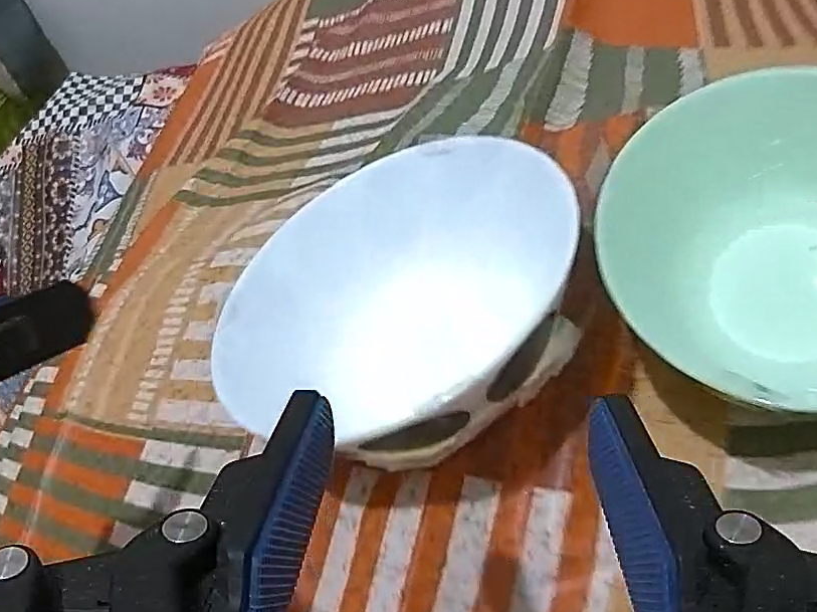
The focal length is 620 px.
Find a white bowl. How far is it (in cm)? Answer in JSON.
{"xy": [399, 287], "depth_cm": 26.3}
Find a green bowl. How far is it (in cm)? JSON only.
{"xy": [806, 240], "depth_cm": 21.8}
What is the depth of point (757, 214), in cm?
23.1
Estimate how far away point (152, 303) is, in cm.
36.1
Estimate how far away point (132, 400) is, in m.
0.32
